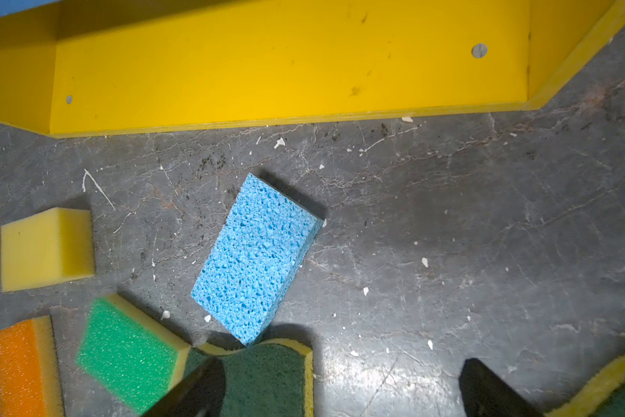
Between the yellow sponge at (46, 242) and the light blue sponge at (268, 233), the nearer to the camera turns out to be the light blue sponge.
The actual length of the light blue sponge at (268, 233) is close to 119 millimetres.
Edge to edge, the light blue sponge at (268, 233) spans 77 millimetres.
